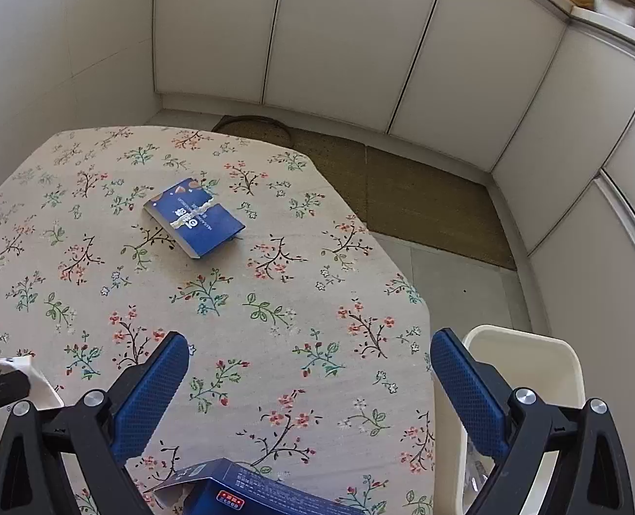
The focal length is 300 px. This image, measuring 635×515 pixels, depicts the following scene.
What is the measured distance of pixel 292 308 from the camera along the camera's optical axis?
0.862 ft

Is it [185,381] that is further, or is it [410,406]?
[410,406]

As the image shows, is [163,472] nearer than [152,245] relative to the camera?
Yes

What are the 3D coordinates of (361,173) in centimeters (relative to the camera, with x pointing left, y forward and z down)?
(-13.0, 86.9, -25.1)

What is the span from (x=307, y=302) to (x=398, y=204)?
62.5 centimetres

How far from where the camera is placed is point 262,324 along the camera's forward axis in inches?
9.72

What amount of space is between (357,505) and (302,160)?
392 mm

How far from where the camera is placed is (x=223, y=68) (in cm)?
76.0

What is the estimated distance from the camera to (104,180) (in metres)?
0.29

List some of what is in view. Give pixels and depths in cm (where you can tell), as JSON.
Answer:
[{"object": "brown mat", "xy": [414, 207], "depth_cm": 82.3}, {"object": "small blue box", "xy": [194, 219], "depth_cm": 26.6}, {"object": "floral tablecloth", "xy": [267, 299], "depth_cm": 26.2}, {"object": "blue carton", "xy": [282, 514]}, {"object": "cream plastic bin", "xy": [550, 367], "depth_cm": 30.4}]

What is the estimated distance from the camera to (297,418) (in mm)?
205

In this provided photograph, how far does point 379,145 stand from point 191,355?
0.91m

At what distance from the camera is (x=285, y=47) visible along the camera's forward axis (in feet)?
2.30

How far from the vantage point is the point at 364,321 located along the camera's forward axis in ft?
0.89

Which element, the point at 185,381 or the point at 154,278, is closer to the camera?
the point at 185,381

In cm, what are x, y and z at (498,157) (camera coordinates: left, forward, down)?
(-63.2, 86.8, -34.3)

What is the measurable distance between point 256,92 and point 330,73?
24.0 cm

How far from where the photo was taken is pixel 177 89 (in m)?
0.82
